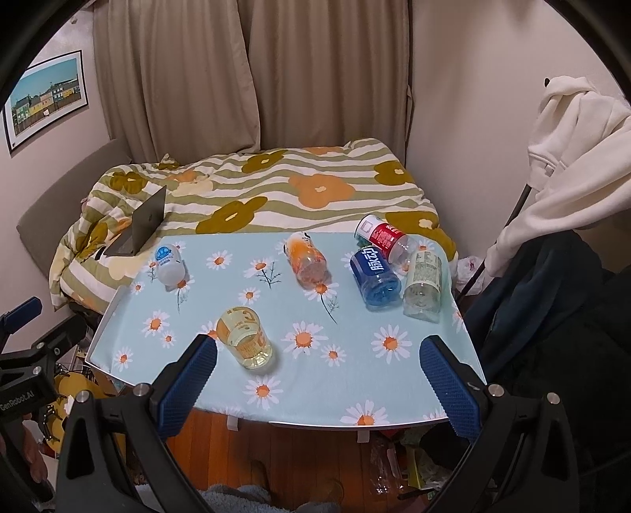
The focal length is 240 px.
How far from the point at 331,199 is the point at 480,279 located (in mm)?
670

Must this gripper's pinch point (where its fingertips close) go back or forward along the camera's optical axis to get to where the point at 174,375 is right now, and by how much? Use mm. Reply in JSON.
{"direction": "back", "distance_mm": 55}

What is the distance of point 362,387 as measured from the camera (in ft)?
1.003

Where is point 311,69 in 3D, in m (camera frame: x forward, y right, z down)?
(1.130, -0.030, -1.245)

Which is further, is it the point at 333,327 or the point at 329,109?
the point at 329,109

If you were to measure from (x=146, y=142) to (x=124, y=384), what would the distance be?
1.823 m

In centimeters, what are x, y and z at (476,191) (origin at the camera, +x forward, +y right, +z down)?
(76.4, 63.0, -30.4)

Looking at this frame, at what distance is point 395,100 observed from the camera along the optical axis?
1.232 metres

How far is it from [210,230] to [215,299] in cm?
54.9

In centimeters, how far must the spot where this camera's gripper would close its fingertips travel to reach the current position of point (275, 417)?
22.7

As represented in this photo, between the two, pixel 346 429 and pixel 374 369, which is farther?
pixel 374 369

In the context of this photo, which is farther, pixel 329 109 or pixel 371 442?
pixel 329 109

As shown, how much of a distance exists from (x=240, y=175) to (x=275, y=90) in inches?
25.79

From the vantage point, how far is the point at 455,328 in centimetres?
31.6

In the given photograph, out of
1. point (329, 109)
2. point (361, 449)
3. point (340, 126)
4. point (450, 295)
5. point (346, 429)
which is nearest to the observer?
point (346, 429)

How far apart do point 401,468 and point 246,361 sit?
2.715 feet

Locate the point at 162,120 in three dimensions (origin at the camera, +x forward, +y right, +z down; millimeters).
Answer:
(1267, -1143, -1102)

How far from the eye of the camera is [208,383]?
310 mm

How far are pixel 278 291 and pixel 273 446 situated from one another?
793 millimetres

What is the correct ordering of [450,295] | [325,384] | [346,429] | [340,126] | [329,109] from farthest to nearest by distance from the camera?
[340,126] > [329,109] > [450,295] > [325,384] > [346,429]

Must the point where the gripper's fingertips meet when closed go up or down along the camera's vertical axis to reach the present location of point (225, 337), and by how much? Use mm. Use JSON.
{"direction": "down", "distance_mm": 53}

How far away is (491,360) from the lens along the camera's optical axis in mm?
314

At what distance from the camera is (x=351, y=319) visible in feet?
1.273

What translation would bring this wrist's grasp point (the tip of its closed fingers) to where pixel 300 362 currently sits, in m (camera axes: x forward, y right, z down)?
(0.209, -0.025, 0.102)

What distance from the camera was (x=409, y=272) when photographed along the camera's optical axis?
397mm

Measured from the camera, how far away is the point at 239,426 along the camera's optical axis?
2.799 ft

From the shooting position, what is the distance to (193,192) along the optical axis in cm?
109.0
